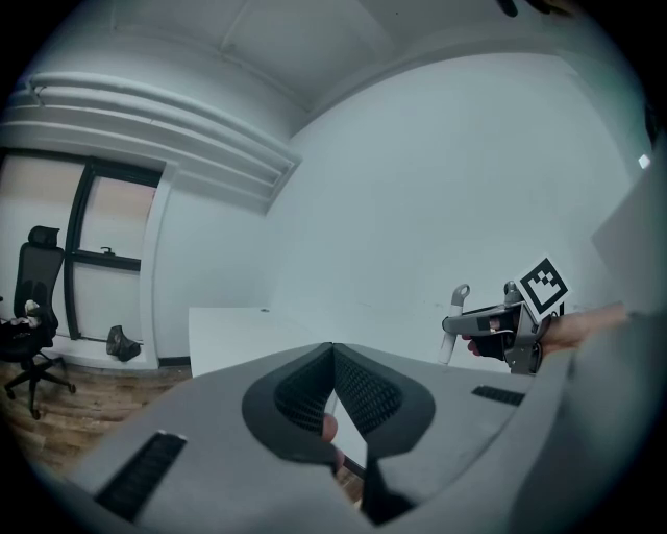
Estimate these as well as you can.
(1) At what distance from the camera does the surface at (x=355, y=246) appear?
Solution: It's 74.7 centimeters away.
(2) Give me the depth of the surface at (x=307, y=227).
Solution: Looks like 102.9 centimeters.
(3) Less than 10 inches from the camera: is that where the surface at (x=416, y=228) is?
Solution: no
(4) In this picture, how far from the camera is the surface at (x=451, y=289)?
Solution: I'd estimate 45.6 centimeters.
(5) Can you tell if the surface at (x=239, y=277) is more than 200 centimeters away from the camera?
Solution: no
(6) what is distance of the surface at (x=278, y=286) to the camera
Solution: Looks like 118.5 centimeters.
